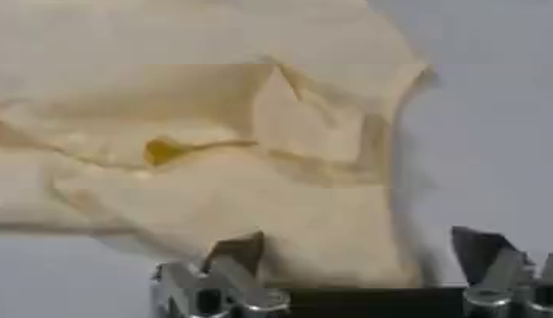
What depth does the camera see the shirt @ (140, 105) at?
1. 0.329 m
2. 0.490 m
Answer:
1
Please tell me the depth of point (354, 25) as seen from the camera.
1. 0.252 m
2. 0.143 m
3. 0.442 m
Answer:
3
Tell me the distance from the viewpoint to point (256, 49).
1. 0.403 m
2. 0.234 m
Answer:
1
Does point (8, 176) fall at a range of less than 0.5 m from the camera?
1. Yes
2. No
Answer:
1
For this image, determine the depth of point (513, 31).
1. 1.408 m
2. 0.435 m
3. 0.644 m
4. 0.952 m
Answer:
2
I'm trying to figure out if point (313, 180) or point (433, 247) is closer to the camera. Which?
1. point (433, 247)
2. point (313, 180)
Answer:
1
